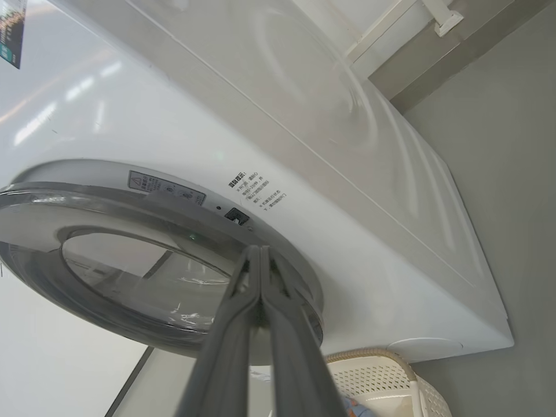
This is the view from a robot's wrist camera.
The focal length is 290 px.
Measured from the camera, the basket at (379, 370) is 502 mm away.
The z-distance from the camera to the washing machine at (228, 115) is 214 mm.
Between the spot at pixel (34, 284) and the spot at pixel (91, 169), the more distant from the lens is the spot at pixel (34, 284).
